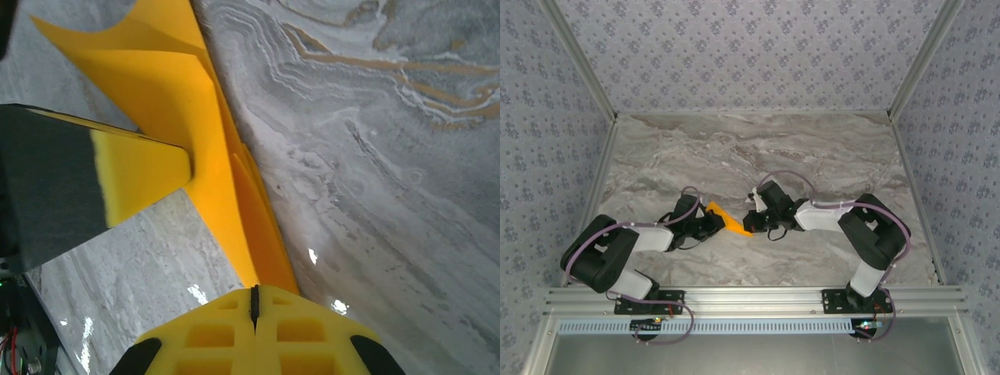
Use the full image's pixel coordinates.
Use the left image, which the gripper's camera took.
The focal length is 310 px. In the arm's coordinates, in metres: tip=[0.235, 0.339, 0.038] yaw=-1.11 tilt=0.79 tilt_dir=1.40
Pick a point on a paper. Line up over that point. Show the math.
Paper: pixel (222, 184)
Going straight down, the gripper lands at: (287, 286)
Offset right in the picture ≈ -0.027 m
Offset up in the picture ≈ 0.037 m
Picture right, in the arm's axes = (cos(yaw), sin(yaw)) = (cos(-1.11), sin(-1.11)) = (0.445, -0.896)
Picture up, in the arm's axes = (-sin(yaw), cos(yaw)) = (0.896, 0.445)
Move = offset right × picture right + offset up × picture up = -0.027 × (0.445, -0.896) + 0.037 × (0.896, 0.445) = (0.021, 0.041) m
New position = tip + move = (0.235, 0.339) + (0.021, 0.041) = (0.256, 0.380) m
Length of the move = √(0.021² + 0.041²) = 0.046 m
Already lined up (within 0.02 m)? 0.046 ≥ 0.02, so no
